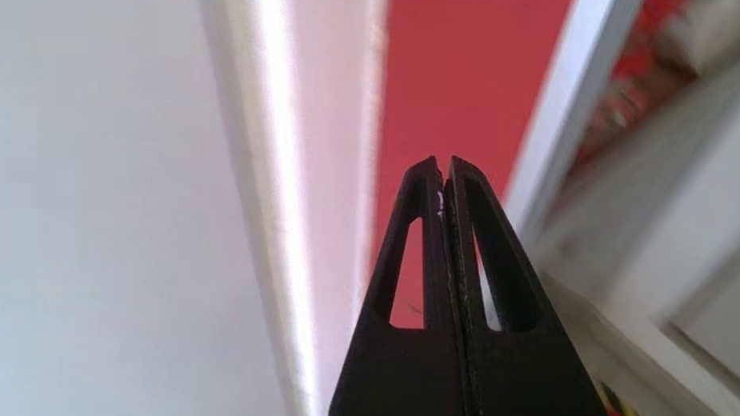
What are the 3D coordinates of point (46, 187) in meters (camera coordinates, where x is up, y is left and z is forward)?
(0.015, 0.226, 0.373)

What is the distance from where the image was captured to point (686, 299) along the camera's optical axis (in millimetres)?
1202

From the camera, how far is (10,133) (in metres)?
0.338

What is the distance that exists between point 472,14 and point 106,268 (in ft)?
1.182

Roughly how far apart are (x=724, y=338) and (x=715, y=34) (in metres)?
0.926

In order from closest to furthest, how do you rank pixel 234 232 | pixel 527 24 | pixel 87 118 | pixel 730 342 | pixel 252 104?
pixel 527 24, pixel 87 118, pixel 252 104, pixel 234 232, pixel 730 342

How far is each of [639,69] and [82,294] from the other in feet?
1.898

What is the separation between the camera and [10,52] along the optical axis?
12.30 inches

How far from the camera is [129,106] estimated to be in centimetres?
37.8

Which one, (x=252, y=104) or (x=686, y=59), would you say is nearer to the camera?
(x=252, y=104)

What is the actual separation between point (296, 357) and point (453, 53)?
1.825 ft

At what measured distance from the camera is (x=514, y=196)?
404 mm

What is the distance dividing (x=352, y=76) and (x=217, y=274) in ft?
0.833

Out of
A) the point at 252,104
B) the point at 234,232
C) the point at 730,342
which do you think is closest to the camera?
the point at 252,104

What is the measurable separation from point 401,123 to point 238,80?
146 millimetres

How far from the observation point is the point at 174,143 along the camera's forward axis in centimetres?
42.0

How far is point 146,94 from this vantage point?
1.251ft

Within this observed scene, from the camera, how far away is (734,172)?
3.059ft

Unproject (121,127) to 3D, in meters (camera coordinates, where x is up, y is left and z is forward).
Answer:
(0.059, 0.180, 0.383)

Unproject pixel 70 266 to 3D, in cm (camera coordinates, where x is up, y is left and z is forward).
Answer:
(-4.7, 23.9, 42.6)

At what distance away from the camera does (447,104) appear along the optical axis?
412 millimetres

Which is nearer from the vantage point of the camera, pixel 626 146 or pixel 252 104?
pixel 252 104

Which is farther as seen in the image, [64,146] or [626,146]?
[626,146]
